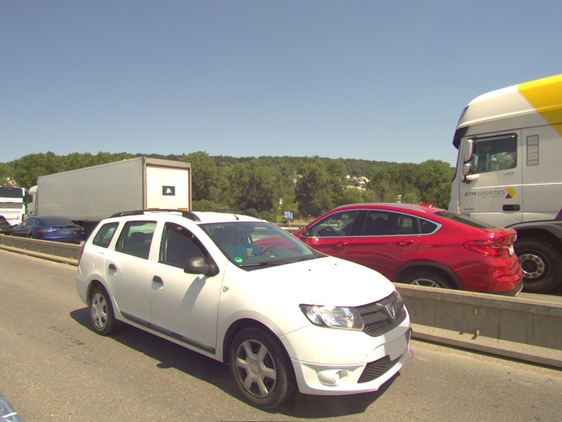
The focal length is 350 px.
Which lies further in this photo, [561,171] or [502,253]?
[561,171]

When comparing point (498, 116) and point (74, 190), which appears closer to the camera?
point (498, 116)

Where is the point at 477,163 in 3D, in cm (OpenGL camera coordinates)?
(386, 91, -719)

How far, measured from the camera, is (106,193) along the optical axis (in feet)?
55.2

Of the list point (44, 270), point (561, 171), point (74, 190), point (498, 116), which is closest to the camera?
point (561, 171)

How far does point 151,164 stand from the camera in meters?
14.7

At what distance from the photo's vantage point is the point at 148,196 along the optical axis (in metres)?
14.7

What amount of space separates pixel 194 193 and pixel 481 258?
551 inches

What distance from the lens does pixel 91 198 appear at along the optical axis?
1782 centimetres

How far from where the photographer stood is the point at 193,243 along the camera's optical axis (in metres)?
5.39

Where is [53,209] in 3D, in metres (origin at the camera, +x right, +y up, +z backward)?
(-14.44, 0.11, -21.25)

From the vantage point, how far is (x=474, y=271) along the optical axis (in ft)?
14.8

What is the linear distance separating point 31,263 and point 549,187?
531 inches

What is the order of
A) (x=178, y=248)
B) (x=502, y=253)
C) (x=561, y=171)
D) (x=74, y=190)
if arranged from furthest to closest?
(x=74, y=190)
(x=561, y=171)
(x=178, y=248)
(x=502, y=253)

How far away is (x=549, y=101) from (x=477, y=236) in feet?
12.1

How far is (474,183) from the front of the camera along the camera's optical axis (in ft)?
23.6

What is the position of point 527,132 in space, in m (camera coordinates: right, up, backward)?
(4.46, 1.39, -6.68)

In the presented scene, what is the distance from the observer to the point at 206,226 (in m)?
5.16

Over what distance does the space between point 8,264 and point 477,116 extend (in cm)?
1322

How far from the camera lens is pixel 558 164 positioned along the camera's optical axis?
6.41m

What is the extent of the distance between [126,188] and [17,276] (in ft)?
25.9

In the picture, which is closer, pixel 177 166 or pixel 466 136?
pixel 466 136

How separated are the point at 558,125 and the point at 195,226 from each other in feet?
21.2
